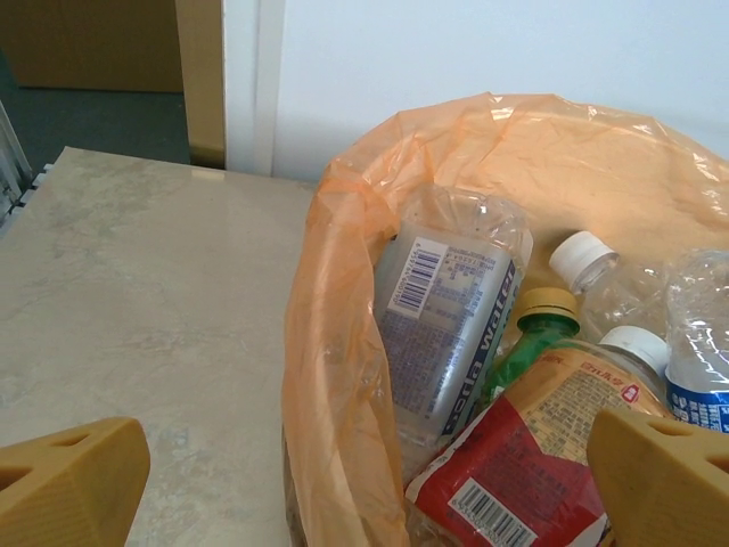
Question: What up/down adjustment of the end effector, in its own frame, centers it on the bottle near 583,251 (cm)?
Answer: down 2.6cm

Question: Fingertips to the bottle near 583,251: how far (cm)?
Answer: about 20.2cm

